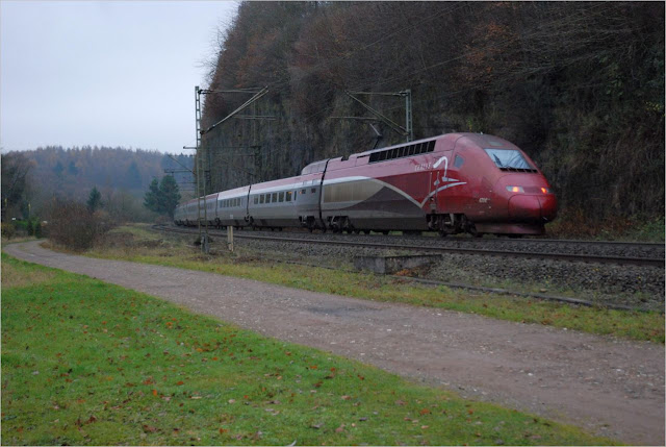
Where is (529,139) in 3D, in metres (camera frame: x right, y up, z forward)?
(9.04, 3.89, 29.97)

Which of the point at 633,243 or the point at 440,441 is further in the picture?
the point at 633,243

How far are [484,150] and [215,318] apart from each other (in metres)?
12.1

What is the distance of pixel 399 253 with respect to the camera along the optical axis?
19062mm

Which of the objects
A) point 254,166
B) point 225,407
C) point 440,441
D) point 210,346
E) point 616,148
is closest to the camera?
point 440,441

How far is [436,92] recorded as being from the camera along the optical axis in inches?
1458

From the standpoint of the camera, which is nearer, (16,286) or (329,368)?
(329,368)

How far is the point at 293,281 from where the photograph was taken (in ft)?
54.0

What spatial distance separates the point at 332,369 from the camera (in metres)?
7.82

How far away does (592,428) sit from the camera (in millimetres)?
5609

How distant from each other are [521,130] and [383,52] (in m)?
14.7

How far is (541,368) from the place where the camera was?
757 cm

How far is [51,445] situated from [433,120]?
32.7 metres

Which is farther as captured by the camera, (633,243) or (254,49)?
(254,49)

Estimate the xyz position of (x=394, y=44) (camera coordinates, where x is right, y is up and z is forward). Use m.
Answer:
(3.89, 11.25, 40.84)

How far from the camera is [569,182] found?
27.1 meters

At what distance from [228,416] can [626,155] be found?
2230cm

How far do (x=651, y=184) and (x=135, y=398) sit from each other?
2158cm

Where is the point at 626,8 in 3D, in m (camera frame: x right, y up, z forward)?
(10.99, 8.02, 24.31)

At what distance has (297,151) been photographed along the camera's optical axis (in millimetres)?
56844

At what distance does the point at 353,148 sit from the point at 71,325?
114 feet

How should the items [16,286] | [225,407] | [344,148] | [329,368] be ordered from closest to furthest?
1. [225,407]
2. [329,368]
3. [16,286]
4. [344,148]

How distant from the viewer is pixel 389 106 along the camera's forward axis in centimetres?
4162
